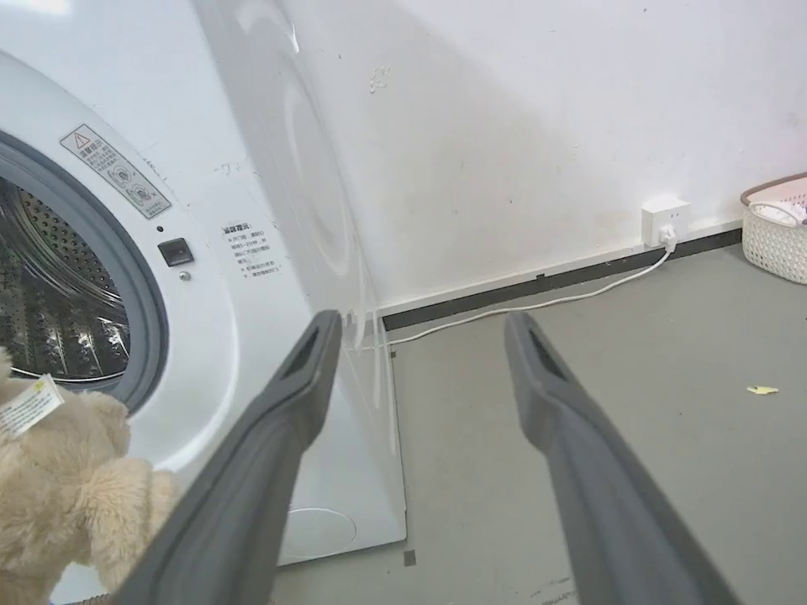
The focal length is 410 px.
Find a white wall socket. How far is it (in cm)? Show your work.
Position in the image: (666, 211)
Endpoints: (641, 221), (689, 221)
Apparent span = 689 - 641 = 48 px
Real span: about 11.2 cm
Distance from the camera = focal length * real span / apparent span = 410 * 11.2 / 48 = 95.7 cm
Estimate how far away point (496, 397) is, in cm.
76.9
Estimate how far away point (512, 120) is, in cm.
81.2
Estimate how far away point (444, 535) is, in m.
0.574
